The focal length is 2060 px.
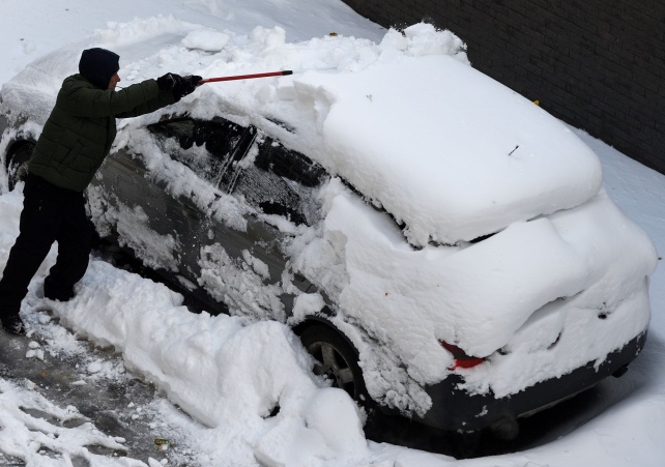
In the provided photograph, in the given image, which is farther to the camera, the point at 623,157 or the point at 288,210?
the point at 623,157

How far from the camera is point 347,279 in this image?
421 inches

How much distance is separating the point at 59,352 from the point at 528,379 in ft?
10.2

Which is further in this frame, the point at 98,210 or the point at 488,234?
the point at 98,210

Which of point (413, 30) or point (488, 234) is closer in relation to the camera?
point (488, 234)

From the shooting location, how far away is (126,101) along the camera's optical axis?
1127 cm

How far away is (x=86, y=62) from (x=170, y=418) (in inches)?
82.0

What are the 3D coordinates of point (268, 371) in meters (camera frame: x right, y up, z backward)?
(-0.34, -0.74, -10.97)

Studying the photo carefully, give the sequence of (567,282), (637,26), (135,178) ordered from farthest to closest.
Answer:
(637,26) → (135,178) → (567,282)

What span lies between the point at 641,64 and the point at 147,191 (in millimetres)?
5525

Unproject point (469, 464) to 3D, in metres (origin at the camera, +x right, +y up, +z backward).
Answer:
(0.68, -1.15, -10.21)

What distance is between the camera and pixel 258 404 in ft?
35.8

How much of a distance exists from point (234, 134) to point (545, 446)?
2638 mm

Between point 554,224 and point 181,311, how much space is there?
2.39 meters

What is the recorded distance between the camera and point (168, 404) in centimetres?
1135

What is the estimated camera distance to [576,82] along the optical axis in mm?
17462

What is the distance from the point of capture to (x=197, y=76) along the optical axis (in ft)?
37.9

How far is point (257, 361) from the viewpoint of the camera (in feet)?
36.3

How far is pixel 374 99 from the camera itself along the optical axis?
11122mm

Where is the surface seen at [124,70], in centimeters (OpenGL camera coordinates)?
(-136, 107, -1348)

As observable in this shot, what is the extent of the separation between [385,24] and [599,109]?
3361mm

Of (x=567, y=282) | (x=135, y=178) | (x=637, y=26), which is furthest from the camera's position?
(x=637, y=26)

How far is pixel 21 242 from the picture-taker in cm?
1199
